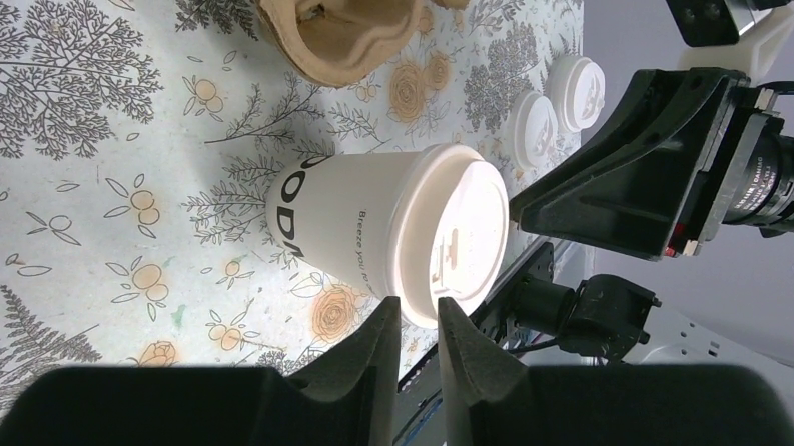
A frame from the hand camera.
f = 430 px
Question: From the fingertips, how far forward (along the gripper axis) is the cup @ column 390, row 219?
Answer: Something like 38 millimeters.

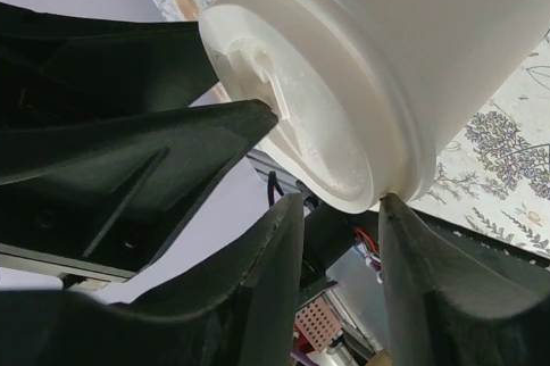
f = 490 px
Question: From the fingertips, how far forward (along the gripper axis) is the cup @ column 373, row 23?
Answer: Something like 13 millimeters.

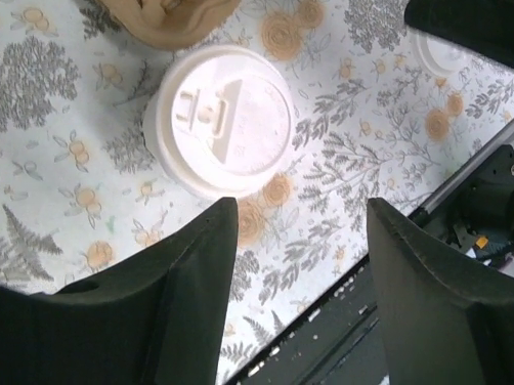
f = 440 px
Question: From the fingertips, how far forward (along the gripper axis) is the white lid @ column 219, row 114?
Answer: Something like 92 millimeters.

